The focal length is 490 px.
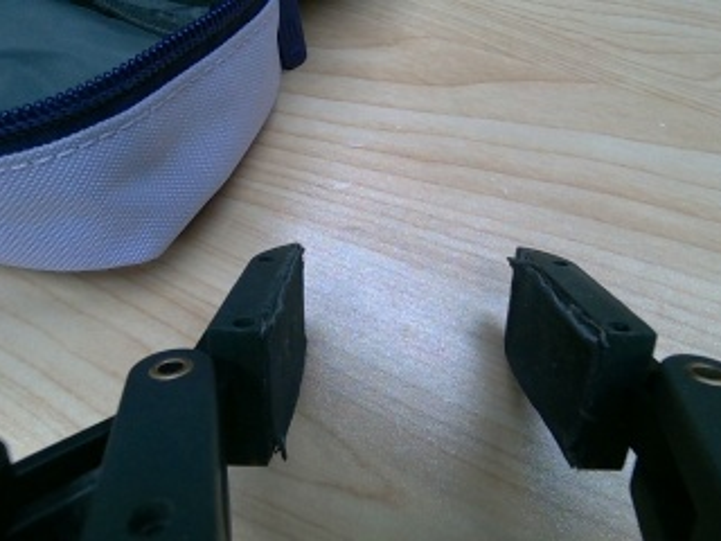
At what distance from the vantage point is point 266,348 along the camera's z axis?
0.224 ft

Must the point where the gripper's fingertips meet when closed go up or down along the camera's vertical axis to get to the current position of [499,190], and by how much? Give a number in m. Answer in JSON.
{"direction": "up", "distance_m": 0.028}

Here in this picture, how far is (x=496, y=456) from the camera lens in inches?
3.85

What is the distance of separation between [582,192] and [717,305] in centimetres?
4.2

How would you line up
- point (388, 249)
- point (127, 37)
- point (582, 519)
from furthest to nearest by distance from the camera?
point (127, 37)
point (388, 249)
point (582, 519)

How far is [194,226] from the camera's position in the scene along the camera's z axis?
126mm

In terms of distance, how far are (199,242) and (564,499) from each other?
0.327 ft

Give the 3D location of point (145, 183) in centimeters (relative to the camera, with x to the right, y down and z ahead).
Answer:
(-4.3, -1.7, 9.7)

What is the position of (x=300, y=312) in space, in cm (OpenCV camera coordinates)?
(-1.2, 0.8, 9.9)

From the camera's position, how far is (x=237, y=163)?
12.4 centimetres

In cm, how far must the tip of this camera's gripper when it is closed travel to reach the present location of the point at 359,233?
2.3

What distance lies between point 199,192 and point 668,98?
5.53 inches

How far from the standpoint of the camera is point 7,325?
0.371 feet

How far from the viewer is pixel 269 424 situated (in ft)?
0.232

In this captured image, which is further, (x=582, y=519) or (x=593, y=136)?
(x=593, y=136)

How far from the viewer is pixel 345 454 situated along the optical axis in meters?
0.098

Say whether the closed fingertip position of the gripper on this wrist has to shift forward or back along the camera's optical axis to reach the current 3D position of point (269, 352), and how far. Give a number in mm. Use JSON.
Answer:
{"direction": "back", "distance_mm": 44}

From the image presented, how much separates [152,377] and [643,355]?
0.065 meters

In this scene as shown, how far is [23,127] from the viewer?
0.244 feet

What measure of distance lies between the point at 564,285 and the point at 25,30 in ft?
0.543

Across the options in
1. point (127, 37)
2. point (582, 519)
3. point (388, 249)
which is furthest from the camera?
point (127, 37)

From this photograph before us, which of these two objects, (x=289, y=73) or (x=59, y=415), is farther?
(x=289, y=73)

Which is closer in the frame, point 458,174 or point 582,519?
point 582,519

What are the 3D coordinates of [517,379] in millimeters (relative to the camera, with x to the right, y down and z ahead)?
(34, 24, 105)

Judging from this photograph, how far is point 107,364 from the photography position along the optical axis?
0.355 ft

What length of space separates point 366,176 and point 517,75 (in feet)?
0.206

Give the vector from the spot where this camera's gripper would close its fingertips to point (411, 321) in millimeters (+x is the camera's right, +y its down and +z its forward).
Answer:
(1, 5, 0)
